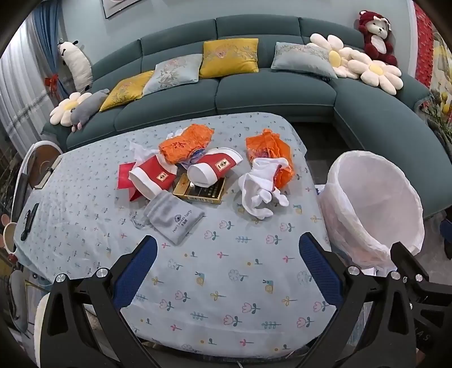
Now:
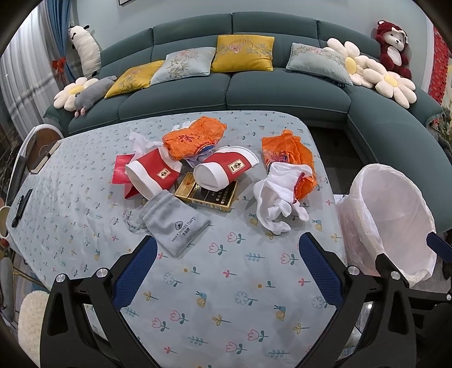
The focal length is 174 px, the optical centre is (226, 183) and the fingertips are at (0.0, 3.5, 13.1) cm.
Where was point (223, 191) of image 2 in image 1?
[213, 186]
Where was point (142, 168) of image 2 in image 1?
[144, 173]
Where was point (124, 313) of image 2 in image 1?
[134, 299]
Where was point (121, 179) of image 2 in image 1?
[125, 184]
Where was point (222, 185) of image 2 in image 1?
[211, 182]
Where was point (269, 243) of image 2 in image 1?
[255, 227]
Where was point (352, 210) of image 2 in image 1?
[330, 194]
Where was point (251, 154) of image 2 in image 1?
[235, 153]
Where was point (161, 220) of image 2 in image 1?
[163, 216]
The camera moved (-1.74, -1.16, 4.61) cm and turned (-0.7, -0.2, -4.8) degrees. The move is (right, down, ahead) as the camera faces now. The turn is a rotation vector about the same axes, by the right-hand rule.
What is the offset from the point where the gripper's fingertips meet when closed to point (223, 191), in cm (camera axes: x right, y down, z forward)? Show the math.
In image 1: (213, 186)
Lens distortion: too large to triangulate
Depth ≈ 27.5 cm
Right of the camera ≈ -0.5 cm
Down from the camera ≈ 1.1 cm
Offset = (right, down, depth) - fingertips = (-0.5, 1.1, 27.5) - (0.0, 3.5, 13.1) = (-0.5, -2.4, 14.4) cm
Would closing now pinch that exact spot? no
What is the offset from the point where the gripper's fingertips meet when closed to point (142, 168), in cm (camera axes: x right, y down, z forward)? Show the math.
In image 1: (144, 173)
Lens distortion: small
Corrected for the turn = (144, 173) rotated by (0.7, 0.2, 4.8) degrees = (146, 164)
Parallax in x = 146 - 142 = 4 px, too small to triangulate
Depth ≈ 25.7 cm
Right of the camera ≈ -13.6 cm
Down from the camera ≈ -2.5 cm
Offset = (right, down, depth) - fingertips = (-13.6, -2.5, 25.7) - (0.0, 3.5, 13.1) = (-13.6, -6.0, 12.6) cm
Would closing now pinch that exact spot? no
